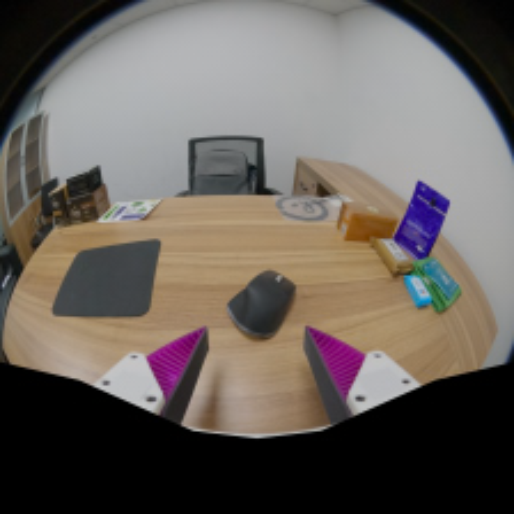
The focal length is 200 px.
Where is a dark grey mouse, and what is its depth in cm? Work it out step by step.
Pixel: (260, 308)
Edges: (248, 287), (280, 319)
Size in pixels = √((280 - 248)² + (319 - 287)²) = 45 px
Physical size ≈ 6.2 cm
Depth = focal length × physical size / size in pixels = 200 × 6.2 / 45 = 27.6 cm
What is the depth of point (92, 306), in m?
0.25
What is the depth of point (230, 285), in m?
0.33
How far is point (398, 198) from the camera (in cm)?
81.6
